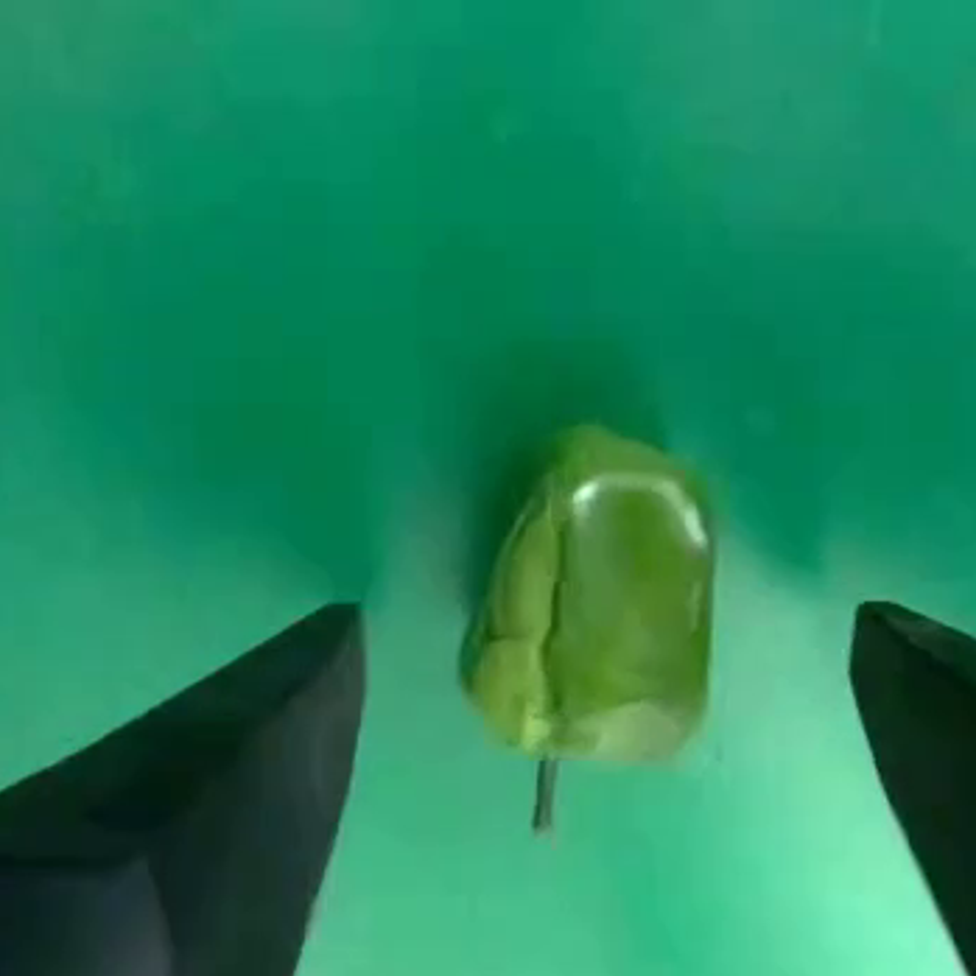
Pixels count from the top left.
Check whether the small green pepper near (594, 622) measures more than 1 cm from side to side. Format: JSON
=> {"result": true}
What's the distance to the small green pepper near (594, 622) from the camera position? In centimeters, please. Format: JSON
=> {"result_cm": 9.8}
